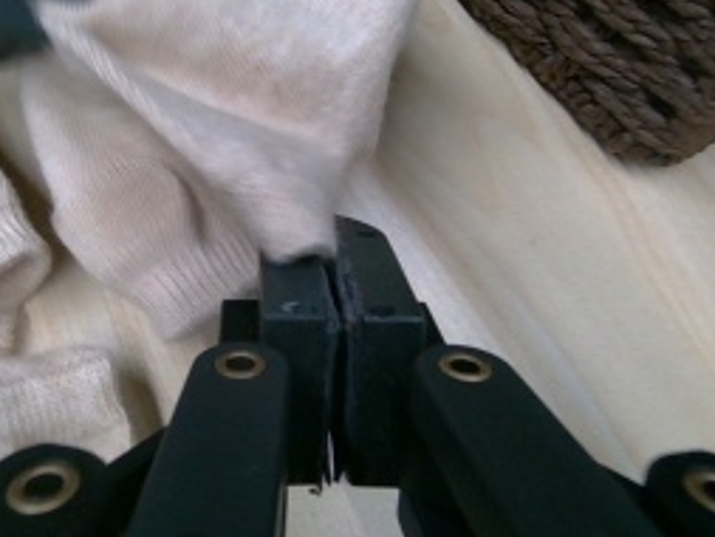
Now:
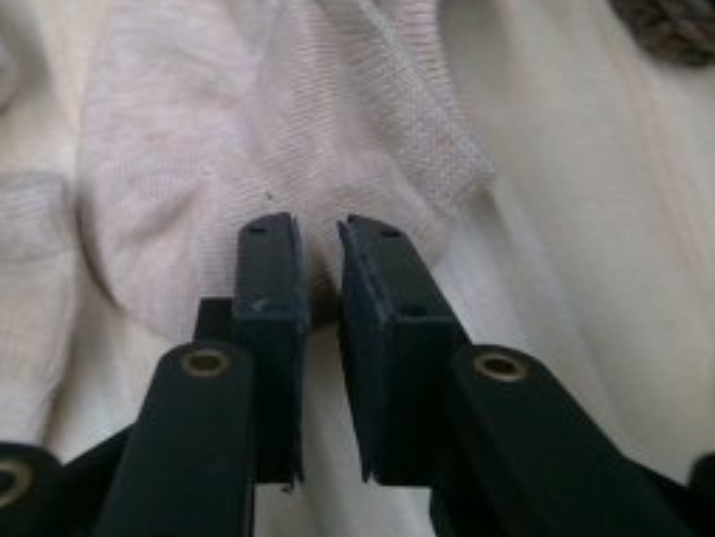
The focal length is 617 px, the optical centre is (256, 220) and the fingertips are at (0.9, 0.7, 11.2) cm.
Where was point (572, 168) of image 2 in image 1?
[571, 272]
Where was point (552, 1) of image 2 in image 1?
[522, 122]
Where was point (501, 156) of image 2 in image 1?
[503, 268]
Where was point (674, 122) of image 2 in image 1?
[653, 218]
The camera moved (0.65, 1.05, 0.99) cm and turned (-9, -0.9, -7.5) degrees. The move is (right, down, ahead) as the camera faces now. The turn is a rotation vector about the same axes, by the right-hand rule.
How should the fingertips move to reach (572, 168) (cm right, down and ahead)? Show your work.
In image 1: (571, 272)
Lens distortion: small
With the camera's turn undone = (571, 272) rotated by (9, 0.9, 7.5) degrees = (578, 217)
Shift in y = 217 − 168 = 49 px
Pixels from centre = 217 − 220 = -3 px
Depth = (focal length × move down − pixels from centre × move ahead) ÷ shift = (617 × 1.05 − (-3) × 0.99) ÷ 49 = (647.85 − (-2.97)) ÷ 49 = 650.82 ÷ 49 = 13.3 cm
Right of the camera = (x − centre x) × depth ÷ focal length = (572 − 256) × 13.3 ÷ 617 = 6.8 cm
Down from the camera = (y − centre y) × depth ÷ focal length = (168 − 220) × 13.3 ÷ 617 = -1.1 cm
From the fingertips = (right, down, depth) − fingertips = (6.8, -1.1, 13.3) − (0.9, 0.7, 11.2) = (5.9, -1.8, 2.1) cm
Would the fingertips close on that exact spot? no
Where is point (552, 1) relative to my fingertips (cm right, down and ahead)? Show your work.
In image 1: (522, 122)
Lens distortion: small
With the camera's turn undone = (522, 122) rotated by (9, 0.9, 7.5) degrees = (560, 57)
Shift in y = 57 − 1 = 56 px
Pixels from centre = 57 − 220 = -163 px
Depth = (focal length × move down − pixels from centre × move ahead) ÷ shift = (617 × 1.05 − (-163) × 0.99) ÷ 56 = (647.85 − (-161.37)) ÷ 56 = 809.22 ÷ 56 = 14.5 cm
Right of the camera = (x − centre x) × depth ÷ focal length = (552 − 256) × 14.5 ÷ 617 = 7.0 cm
Down from the camera = (y − centre y) × depth ÷ focal length = (1 − 220) × 14.5 ÷ 617 = -5.1 cm
From the fingertips = (right, down, depth) − fingertips = (7.0, -5.1, 14.5) − (0.9, 0.7, 11.2) = (6.1, -5.8, 3.3) cm
Would the fingertips close on that exact spot? no
